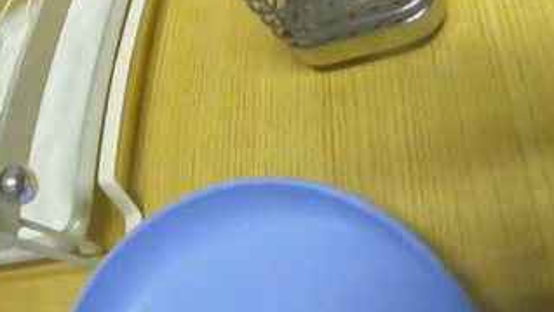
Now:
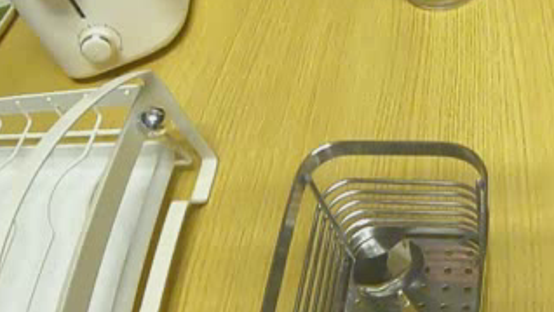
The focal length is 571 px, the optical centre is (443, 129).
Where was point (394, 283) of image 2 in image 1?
out of view
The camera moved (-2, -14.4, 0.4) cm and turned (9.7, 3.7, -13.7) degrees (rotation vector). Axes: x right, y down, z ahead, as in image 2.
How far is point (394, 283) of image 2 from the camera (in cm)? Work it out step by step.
Match in image 1: out of view, so can't triangulate
Depth ≈ 25.1 cm
